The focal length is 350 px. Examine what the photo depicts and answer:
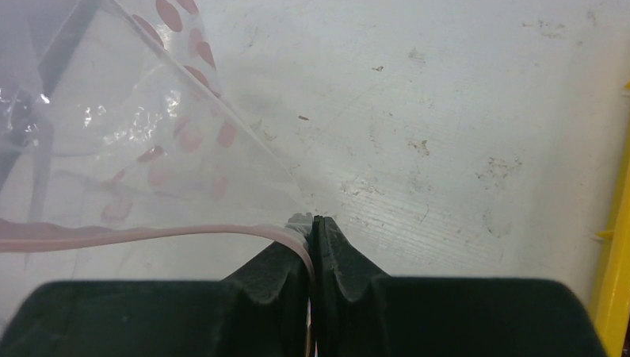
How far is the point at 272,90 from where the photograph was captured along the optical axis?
38.4 cm

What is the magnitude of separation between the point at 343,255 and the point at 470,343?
6.7 cm

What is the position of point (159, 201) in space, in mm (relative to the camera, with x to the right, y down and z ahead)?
(-190, 29, 423)

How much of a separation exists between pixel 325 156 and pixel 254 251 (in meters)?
0.126

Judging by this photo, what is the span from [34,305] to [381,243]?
0.958ft

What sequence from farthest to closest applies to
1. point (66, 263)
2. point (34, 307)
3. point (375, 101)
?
point (66, 263) → point (375, 101) → point (34, 307)

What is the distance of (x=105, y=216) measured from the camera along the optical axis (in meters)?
0.426

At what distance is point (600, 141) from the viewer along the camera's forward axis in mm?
276

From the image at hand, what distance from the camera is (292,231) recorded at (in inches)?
4.69

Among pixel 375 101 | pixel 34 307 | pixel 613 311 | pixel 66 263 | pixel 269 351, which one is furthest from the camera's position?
pixel 66 263

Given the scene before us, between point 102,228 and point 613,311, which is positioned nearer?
point 613,311

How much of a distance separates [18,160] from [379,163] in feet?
1.648

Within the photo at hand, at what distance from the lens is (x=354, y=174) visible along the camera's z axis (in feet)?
1.085

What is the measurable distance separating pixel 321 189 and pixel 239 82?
0.545 feet

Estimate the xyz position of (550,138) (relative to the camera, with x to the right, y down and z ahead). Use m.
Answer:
(0.201, -0.034, 0.288)

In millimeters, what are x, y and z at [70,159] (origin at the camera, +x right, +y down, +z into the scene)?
(-328, -26, 462)

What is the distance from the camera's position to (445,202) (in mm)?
300

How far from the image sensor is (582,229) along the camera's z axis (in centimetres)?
26.4

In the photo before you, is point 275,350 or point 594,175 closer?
point 275,350

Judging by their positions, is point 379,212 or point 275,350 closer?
point 275,350

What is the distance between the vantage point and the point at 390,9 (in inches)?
14.42

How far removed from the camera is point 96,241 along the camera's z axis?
1.369 ft

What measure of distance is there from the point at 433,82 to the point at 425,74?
0.011 metres
